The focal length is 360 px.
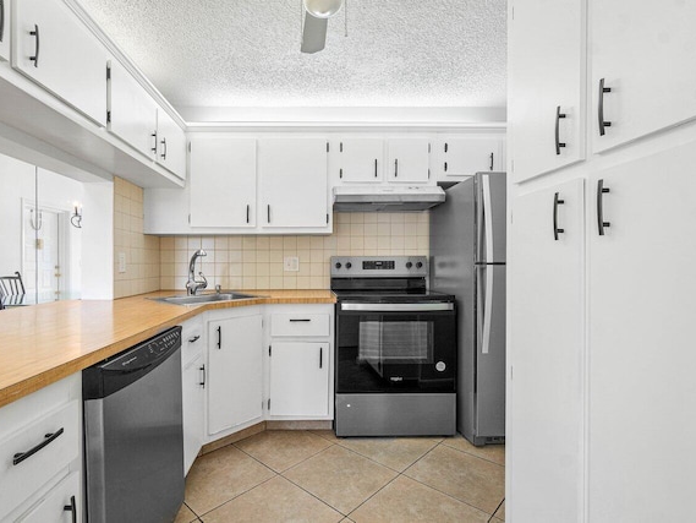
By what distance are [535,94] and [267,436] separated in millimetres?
2333

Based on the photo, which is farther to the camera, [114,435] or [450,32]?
[450,32]

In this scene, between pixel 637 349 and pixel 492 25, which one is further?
pixel 492 25

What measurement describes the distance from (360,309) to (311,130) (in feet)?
4.59

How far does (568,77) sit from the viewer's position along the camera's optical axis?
0.94m

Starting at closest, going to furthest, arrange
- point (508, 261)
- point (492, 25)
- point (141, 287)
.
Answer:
point (508, 261) → point (492, 25) → point (141, 287)

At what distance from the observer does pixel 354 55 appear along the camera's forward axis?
2.23 m

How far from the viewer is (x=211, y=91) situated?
2690 millimetres

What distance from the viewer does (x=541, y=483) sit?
106cm

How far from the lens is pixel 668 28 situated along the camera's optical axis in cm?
67

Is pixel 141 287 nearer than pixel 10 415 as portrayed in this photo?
No

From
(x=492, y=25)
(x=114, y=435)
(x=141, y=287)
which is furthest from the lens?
(x=141, y=287)

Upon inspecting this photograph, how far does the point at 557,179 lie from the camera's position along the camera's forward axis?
1008 millimetres

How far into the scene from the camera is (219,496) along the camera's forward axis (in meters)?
1.71

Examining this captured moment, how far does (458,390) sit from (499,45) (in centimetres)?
215

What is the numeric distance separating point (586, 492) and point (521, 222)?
29.4 inches

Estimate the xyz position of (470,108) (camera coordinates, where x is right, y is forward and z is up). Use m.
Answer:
(1.02, 3.05, 1.28)

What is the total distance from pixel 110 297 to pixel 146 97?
1.23 metres

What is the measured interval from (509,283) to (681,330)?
2.03 ft

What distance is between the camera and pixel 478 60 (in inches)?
92.0

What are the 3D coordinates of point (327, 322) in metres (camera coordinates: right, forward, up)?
(-0.14, 2.40, -0.41)

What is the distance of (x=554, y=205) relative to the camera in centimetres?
98

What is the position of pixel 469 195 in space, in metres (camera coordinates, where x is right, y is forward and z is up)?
(0.76, 2.30, 0.42)
